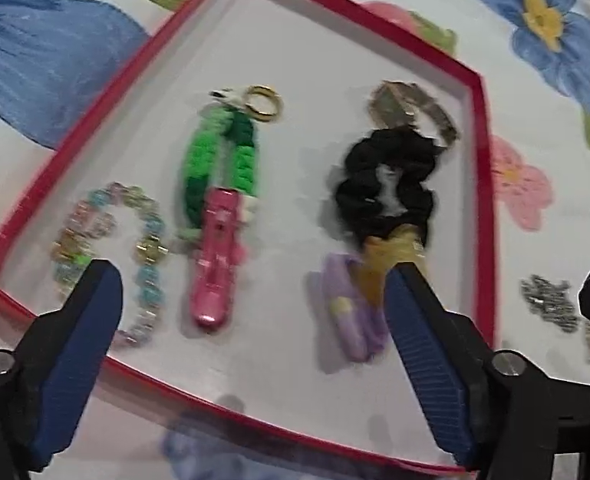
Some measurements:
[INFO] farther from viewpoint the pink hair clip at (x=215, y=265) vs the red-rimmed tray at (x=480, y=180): the red-rimmed tray
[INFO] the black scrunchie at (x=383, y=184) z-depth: 24.8 cm
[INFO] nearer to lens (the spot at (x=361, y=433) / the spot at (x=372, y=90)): the spot at (x=361, y=433)
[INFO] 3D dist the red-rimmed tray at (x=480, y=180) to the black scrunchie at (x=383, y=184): 8.0 cm
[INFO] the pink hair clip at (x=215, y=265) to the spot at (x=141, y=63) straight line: 11.2 cm
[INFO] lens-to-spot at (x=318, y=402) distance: 19.5 cm
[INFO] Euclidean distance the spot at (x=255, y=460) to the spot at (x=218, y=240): 9.1 cm
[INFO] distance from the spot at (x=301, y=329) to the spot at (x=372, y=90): 17.7 cm
